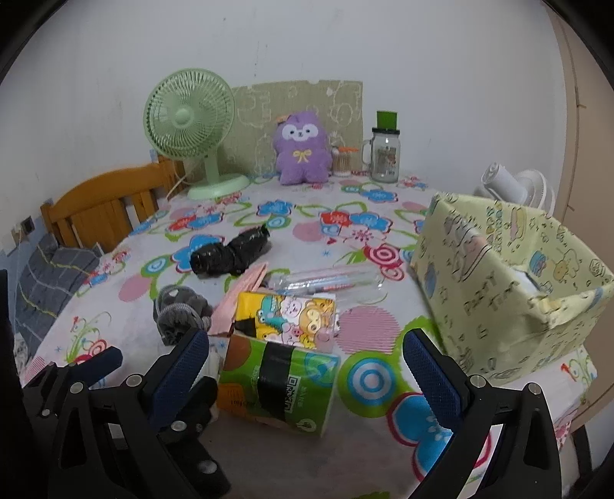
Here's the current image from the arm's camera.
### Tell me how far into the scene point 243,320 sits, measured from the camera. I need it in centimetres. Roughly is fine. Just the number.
17

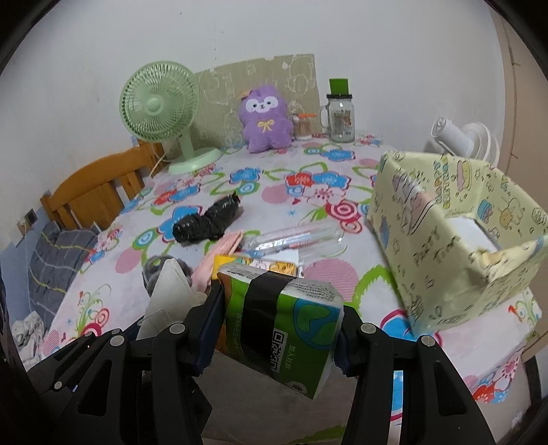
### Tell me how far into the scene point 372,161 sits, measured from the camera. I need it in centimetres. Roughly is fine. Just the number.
41

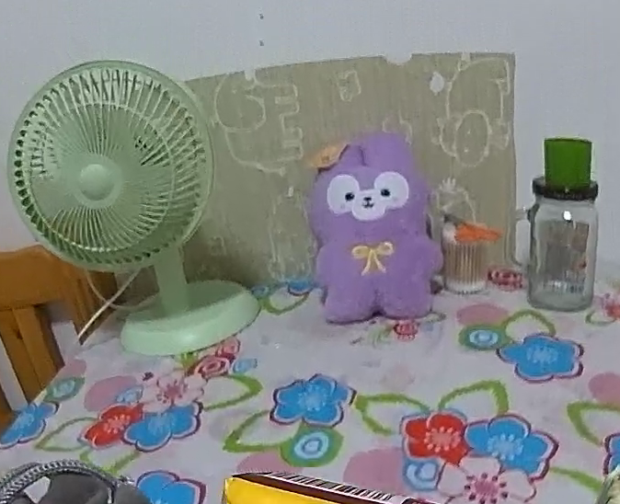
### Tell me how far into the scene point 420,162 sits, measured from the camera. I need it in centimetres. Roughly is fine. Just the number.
70

